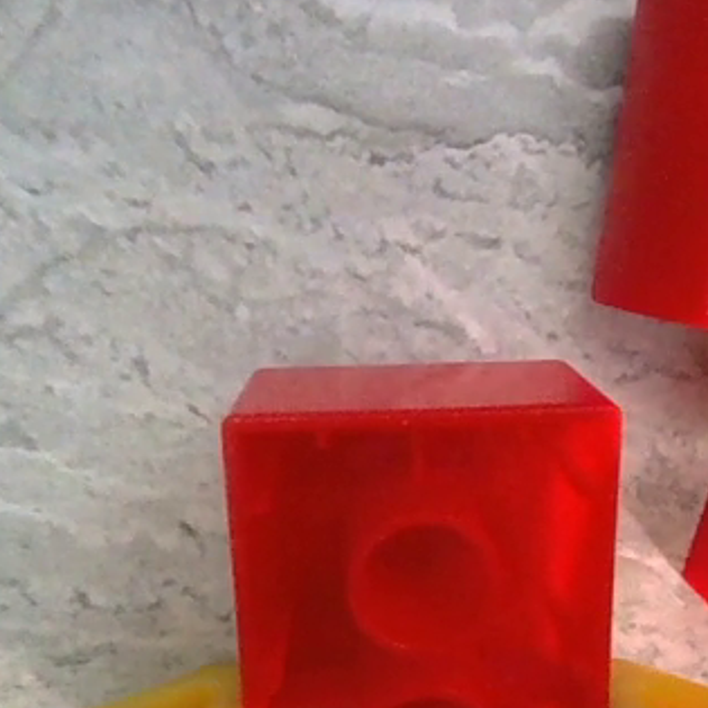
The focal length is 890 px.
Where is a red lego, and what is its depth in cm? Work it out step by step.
Location: (425, 511)
Edge pixels: (239, 639), (607, 639)
Size in pixels = 607 − 239 = 368 px
Actual size ≈ 3.2 cm
Distance = focal length × actual size / size in pixels = 890 × 3.2 / 368 = 7.7 cm
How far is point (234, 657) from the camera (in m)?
0.098
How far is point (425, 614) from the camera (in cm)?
7.5
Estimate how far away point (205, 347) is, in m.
0.091
